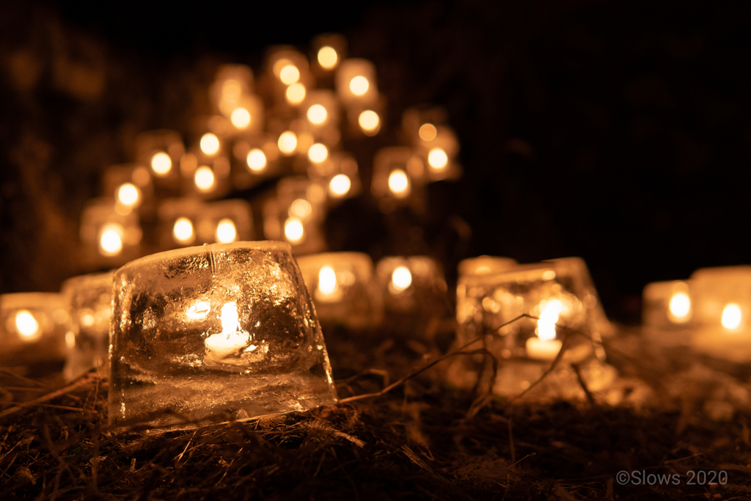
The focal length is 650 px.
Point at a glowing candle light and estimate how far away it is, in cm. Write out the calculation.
Position in the image: (546, 333)
Opposite edges: (539, 359), (554, 299)
Apparent size = √((554 - 539)² + (359 - 299)²) = 62 px
Real size ≈ 8.9 cm
Distance from the camera = focal length × real size / apparent size = 650 × 8.9 / 62 = 93.3 cm
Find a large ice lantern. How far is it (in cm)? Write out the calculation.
Position in the image: (215, 337)
Opposite edges: (112, 345), (319, 330)
Apparent size = √((319 - 112)² + (345 - 330)²) = 208 px
Real size ≈ 20.3 cm
Distance from the camera = focal length × real size / apparent size = 650 × 20.3 / 208 = 63.4 cm
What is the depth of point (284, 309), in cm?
64.8
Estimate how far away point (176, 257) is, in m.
0.64
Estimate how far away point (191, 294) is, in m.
0.63
